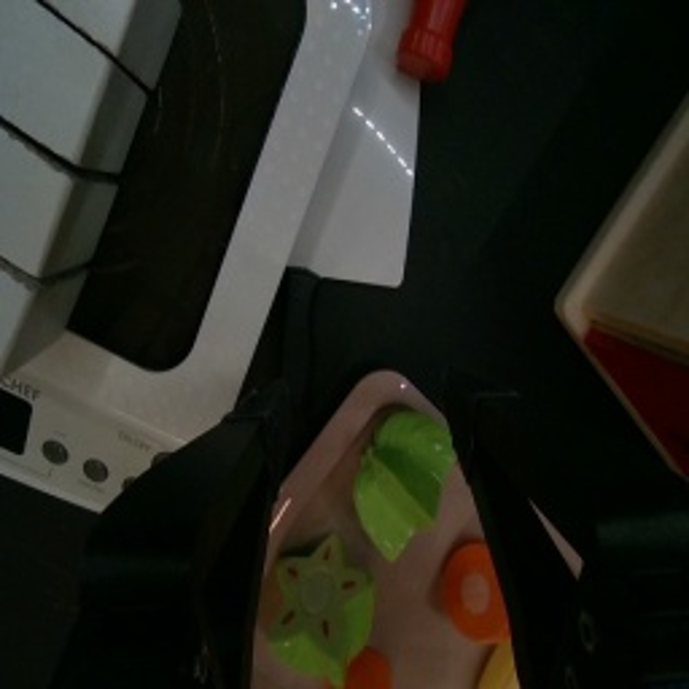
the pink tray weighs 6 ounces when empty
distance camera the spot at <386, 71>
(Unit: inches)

Measured from the camera, the spot at <386, 71> is 6.9 inches away.

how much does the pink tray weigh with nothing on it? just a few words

6 ounces

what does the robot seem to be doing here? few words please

picking up toy food from a tray

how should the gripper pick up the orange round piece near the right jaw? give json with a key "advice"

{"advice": "open the jaws a bit wider than the piece, grip it by its sides with light force, and avoid bumping the pieces next to it"}

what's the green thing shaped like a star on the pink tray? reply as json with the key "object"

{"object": "toy star fruit slice"}

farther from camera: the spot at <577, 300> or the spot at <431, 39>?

Seen from the camera, of the spot at <577, 300> and the spot at <431, 39> the further one is the spot at <577, 300>.

